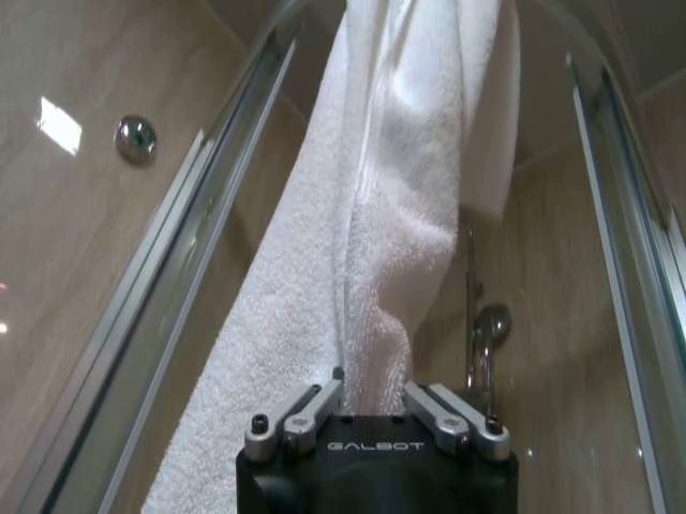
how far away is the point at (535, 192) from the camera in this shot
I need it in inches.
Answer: 44.9 inches.
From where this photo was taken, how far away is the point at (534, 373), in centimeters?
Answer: 91.9 centimeters.
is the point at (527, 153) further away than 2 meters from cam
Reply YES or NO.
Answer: NO.
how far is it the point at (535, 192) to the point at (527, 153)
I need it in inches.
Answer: 4.0 inches.
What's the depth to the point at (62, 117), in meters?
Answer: 0.796 meters.
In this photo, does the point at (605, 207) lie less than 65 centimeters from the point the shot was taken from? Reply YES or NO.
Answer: YES.
